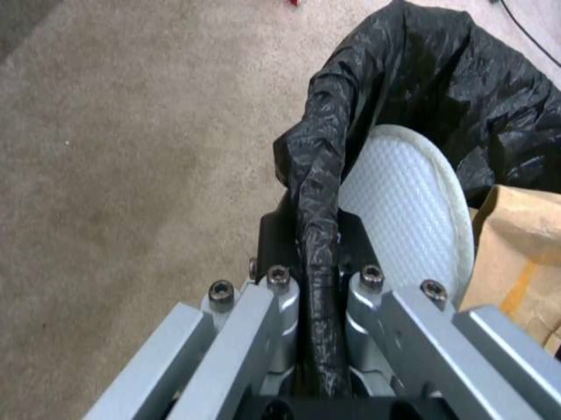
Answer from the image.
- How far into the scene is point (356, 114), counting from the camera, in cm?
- 14.4 cm
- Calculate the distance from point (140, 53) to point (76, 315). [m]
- 0.371 m
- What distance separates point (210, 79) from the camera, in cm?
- 58.0 cm
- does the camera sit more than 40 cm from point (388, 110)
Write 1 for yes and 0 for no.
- 0
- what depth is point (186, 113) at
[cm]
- 54.1 cm
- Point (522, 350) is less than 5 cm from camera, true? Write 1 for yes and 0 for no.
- 0
